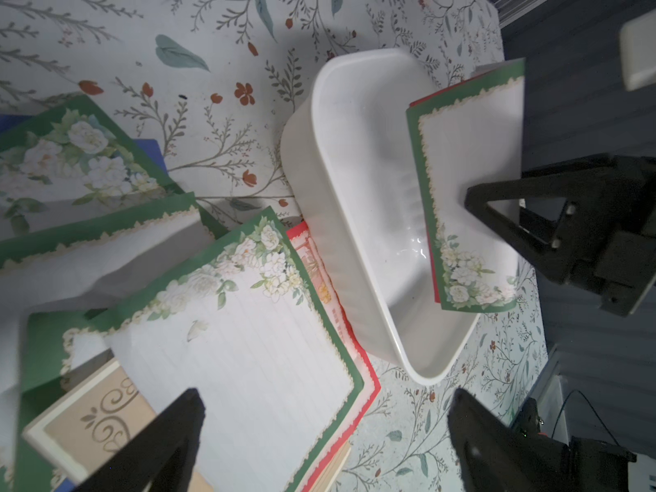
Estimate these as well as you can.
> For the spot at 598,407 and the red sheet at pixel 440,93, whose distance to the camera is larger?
The spot at 598,407
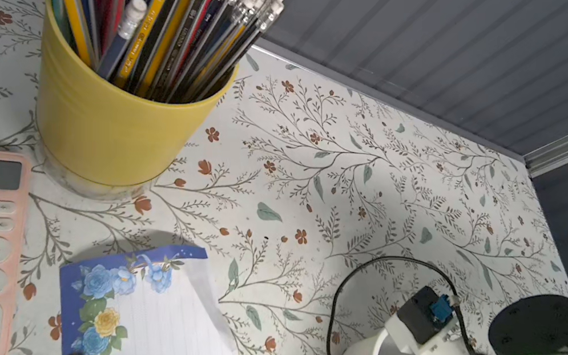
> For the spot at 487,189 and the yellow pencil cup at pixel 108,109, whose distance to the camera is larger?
The spot at 487,189
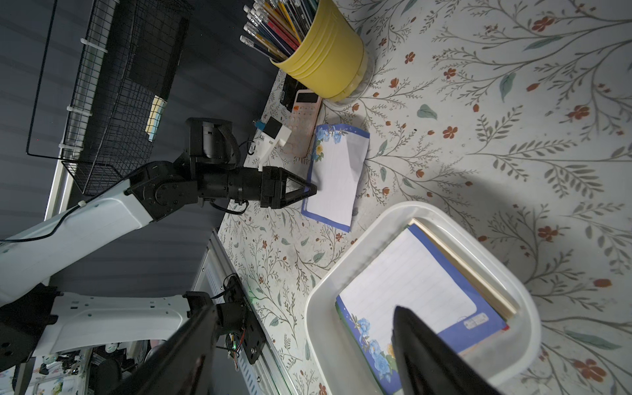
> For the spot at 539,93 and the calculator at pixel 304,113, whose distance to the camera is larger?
The calculator at pixel 304,113
